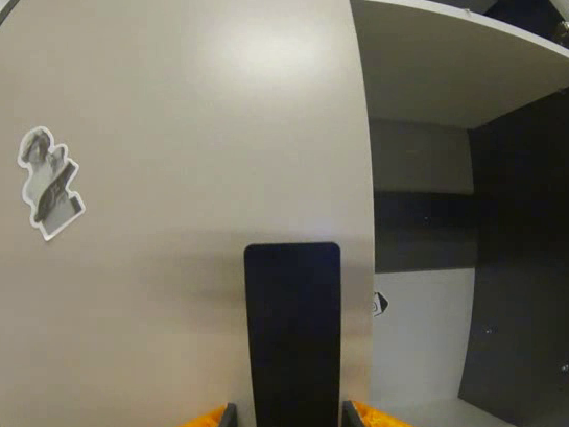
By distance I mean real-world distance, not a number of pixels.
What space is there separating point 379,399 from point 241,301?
413 mm

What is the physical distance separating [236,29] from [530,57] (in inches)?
9.69

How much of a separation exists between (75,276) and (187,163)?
0.078 m

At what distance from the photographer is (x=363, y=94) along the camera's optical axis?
0.146m

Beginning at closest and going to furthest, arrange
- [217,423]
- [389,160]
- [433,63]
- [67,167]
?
[217,423] < [67,167] < [433,63] < [389,160]

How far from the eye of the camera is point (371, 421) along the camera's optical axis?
4.00 inches

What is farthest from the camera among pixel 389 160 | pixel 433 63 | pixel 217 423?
pixel 389 160

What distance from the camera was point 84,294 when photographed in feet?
0.426

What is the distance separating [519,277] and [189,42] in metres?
0.407

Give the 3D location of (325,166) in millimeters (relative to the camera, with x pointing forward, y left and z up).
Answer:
(141, -17, 23)

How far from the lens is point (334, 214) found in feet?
0.454

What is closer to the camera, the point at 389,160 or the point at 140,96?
the point at 140,96

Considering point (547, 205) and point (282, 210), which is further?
point (547, 205)

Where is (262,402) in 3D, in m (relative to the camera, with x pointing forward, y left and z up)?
(0.107, 0.009, -0.080)

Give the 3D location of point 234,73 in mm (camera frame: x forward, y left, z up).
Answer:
(144, 23, 75)

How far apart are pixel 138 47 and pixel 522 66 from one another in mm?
303

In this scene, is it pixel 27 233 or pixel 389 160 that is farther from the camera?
pixel 389 160

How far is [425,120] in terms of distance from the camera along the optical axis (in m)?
0.408

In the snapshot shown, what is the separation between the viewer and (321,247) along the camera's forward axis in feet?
0.378

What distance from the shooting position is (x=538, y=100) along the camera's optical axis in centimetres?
27.3

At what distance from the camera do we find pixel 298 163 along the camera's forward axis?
14.0 cm

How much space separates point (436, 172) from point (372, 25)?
285 millimetres

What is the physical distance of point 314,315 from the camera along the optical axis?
0.113 metres
